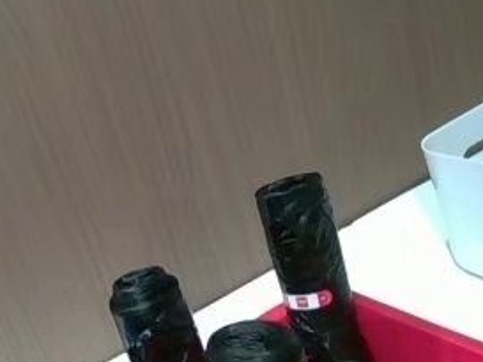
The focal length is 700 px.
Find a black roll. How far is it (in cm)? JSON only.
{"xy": [294, 207], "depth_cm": 42.7}
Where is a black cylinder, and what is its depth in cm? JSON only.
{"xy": [255, 357], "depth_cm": 29.1}
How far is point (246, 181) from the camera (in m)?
0.653
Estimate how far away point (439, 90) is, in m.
0.743
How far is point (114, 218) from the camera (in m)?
0.595
